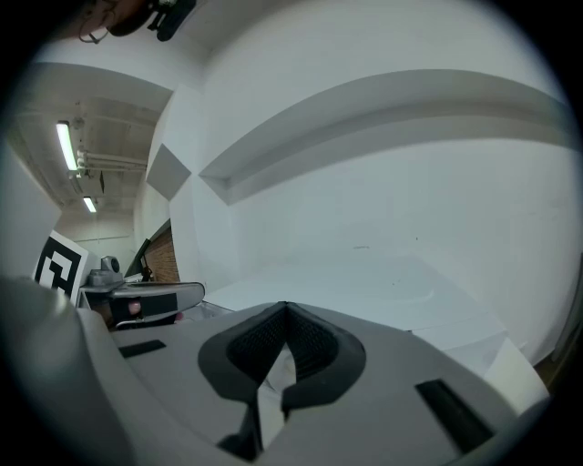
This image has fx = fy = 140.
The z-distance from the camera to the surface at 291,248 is 52.5 centimetres.
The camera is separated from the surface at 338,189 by 42.7 centimetres.
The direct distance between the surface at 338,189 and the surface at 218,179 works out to 59.1 centimetres.
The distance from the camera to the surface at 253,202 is 60.6 centimetres.
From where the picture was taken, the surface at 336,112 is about 35.6 centimetres away.
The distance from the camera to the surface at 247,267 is 64.8 centimetres.
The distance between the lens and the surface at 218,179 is 64.2 centimetres.
